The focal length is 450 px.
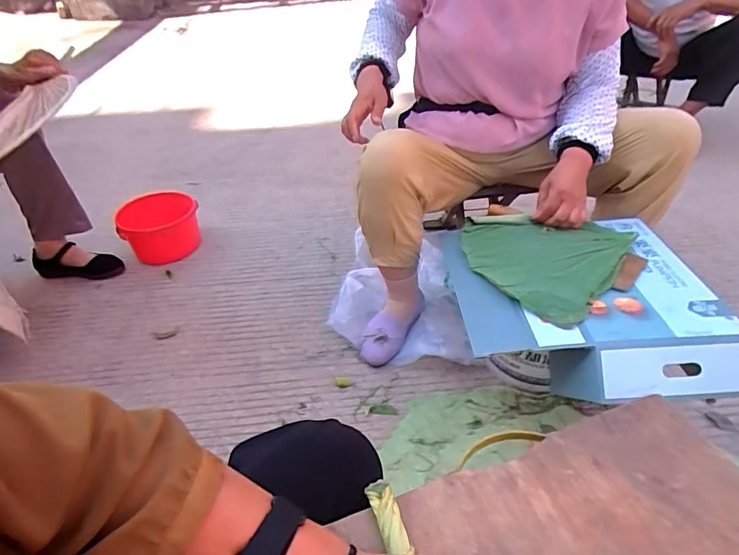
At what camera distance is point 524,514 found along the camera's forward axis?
0.41 metres

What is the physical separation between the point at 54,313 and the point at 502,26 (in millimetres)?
1276

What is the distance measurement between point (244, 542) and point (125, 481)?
8.6 cm

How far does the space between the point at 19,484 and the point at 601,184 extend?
1093 millimetres

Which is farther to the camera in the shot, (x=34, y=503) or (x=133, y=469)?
(x=133, y=469)

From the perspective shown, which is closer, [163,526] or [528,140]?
[163,526]

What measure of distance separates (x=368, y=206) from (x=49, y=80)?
64.3 centimetres

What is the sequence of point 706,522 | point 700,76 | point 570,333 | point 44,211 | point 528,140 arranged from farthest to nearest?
point 700,76 > point 44,211 > point 528,140 > point 570,333 > point 706,522

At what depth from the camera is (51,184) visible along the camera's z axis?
1.13 metres

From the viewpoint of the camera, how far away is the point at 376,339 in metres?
1.03

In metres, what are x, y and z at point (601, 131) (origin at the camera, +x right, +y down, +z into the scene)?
(0.468, -0.293, 0.916)

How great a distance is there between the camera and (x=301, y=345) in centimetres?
107.5

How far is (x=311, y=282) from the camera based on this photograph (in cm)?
125.8

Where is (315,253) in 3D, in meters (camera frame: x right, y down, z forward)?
(-0.160, -0.072, 1.348)

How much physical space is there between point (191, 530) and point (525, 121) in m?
0.98

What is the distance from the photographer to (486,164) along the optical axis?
1.04m

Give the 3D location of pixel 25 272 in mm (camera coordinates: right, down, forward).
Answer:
(-1018, -14, 1342)

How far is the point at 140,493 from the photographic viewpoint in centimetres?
28.3

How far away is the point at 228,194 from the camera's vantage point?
1.65m

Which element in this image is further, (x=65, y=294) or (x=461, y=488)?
(x=65, y=294)

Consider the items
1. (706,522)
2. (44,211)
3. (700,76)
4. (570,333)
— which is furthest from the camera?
(700,76)

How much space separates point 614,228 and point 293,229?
920mm

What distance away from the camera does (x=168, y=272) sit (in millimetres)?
1275
